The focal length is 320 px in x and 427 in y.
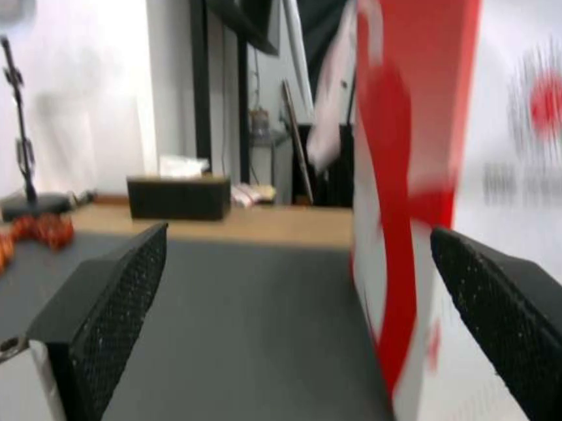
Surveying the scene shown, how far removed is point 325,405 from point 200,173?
0.565 meters

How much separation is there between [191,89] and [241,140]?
17.64 inches

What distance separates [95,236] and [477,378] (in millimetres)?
677

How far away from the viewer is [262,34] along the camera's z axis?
4.188ft

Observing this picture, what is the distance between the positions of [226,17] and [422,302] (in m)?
1.012

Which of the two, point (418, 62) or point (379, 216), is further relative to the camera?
point (379, 216)

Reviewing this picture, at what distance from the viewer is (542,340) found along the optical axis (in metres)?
0.073

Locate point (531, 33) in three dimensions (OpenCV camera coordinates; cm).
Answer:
(13.2, -7.0, 17.1)

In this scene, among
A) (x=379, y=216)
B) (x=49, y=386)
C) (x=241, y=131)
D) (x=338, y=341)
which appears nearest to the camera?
(x=49, y=386)

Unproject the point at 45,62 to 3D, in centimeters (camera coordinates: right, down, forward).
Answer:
(-66.7, -31.6, 87.4)

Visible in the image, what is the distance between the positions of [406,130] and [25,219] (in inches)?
29.54

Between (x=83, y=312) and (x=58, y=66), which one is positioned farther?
(x=58, y=66)

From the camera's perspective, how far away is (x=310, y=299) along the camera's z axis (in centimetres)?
43.6

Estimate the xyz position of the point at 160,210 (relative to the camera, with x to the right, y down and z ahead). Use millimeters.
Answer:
(-283, 1, 737)

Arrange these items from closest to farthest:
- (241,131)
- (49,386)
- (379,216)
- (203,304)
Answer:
1. (49,386)
2. (379,216)
3. (203,304)
4. (241,131)

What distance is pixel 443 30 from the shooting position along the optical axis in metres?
0.185

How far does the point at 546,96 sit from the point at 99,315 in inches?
8.80

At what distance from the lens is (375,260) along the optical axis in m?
0.288

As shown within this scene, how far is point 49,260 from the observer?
1.780 feet

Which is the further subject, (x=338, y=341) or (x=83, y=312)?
(x=338, y=341)

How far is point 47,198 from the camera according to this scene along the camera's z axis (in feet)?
2.681

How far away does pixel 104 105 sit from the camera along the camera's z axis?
0.870 m

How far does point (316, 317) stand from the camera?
0.397 meters
